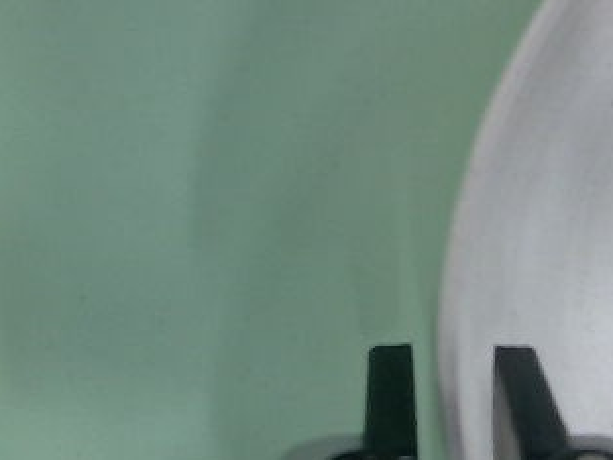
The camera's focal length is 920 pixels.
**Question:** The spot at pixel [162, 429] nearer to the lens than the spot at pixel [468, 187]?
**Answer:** Nope

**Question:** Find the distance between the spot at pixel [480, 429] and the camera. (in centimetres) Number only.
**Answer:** 17.1

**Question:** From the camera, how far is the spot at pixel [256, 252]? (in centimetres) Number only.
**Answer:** 17.4

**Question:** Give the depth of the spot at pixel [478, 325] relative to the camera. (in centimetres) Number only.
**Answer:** 16.6

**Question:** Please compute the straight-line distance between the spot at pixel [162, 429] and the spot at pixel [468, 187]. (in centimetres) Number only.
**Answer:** 7.4

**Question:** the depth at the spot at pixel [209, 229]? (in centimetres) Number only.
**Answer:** 17.1

